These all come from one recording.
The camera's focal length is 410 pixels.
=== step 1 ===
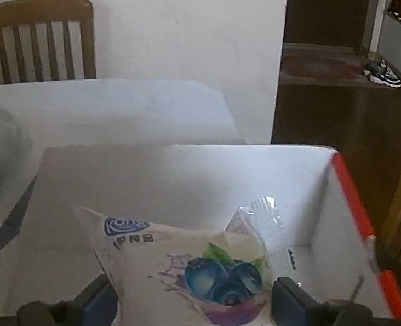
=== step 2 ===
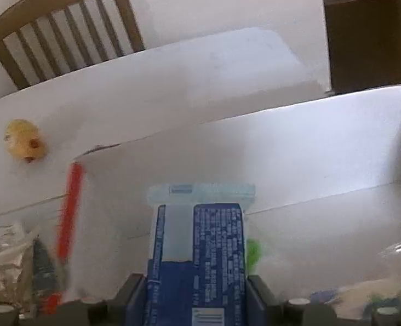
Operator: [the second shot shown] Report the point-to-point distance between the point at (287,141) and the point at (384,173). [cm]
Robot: 9.8 centimeters
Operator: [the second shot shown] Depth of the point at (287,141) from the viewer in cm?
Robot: 30.8 centimeters
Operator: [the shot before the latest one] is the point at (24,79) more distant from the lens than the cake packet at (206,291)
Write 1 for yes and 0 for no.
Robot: 1
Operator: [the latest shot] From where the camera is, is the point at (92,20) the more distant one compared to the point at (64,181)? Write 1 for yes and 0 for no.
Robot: 1
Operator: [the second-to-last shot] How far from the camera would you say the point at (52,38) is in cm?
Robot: 112.6 centimeters
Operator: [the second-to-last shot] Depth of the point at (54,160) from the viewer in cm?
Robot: 29.4 centimeters
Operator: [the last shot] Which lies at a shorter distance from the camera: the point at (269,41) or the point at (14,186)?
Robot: The point at (14,186)
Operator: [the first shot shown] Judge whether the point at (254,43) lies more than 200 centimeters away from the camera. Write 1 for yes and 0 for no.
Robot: 0
